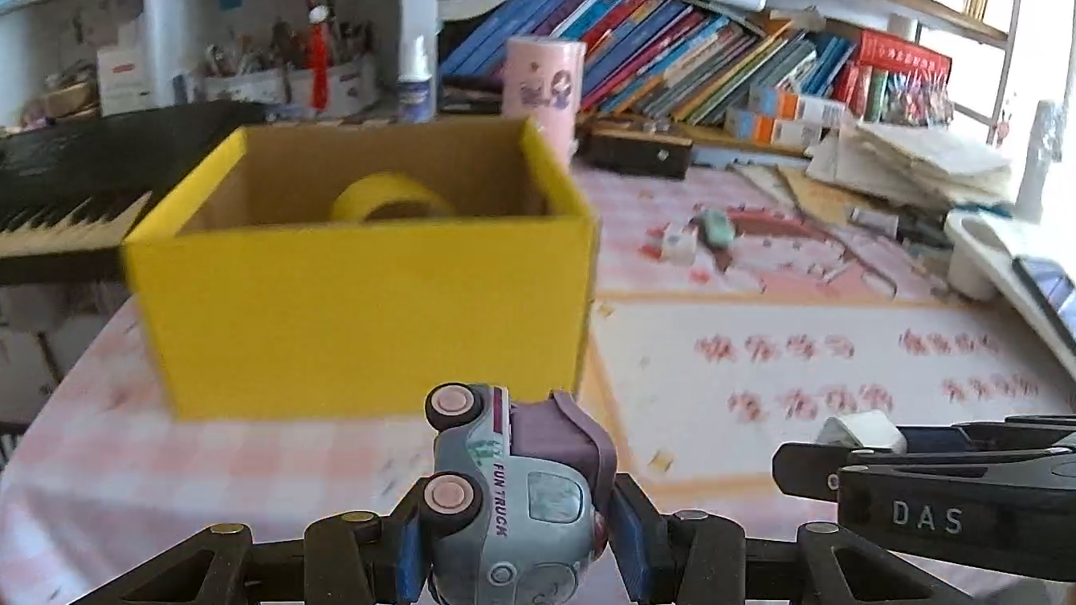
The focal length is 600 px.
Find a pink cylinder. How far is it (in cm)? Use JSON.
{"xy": [545, 71], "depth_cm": 58.5}
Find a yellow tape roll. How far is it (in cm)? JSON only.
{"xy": [385, 195], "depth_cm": 39.0}
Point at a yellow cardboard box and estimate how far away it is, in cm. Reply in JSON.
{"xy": [273, 310], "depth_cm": 27.5}
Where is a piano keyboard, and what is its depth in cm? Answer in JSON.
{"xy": [94, 224], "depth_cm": 50.0}
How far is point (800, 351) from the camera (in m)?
0.410
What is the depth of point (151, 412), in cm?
30.8
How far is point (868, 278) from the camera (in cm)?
52.6
